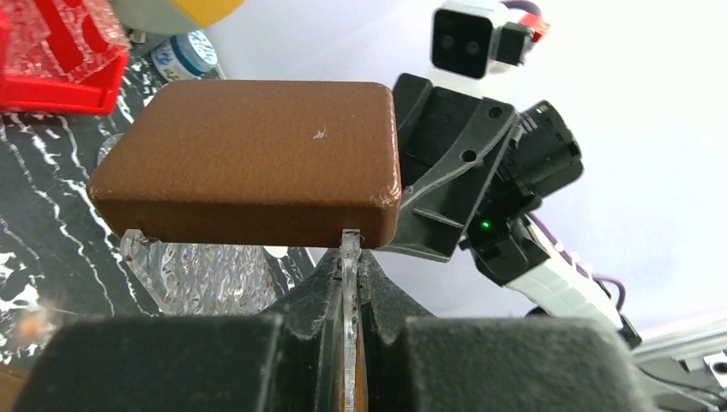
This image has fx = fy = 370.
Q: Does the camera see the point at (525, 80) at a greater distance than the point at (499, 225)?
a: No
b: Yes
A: b
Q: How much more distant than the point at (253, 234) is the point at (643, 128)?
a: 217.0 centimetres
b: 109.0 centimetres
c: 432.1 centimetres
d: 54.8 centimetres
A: d
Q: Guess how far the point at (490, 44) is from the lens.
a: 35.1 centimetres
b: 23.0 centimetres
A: b
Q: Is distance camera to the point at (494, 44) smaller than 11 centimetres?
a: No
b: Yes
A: a
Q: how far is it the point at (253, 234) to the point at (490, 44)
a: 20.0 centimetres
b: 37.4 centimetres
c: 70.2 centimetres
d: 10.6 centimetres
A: a
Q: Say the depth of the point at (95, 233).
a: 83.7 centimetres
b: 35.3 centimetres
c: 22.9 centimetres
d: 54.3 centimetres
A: b
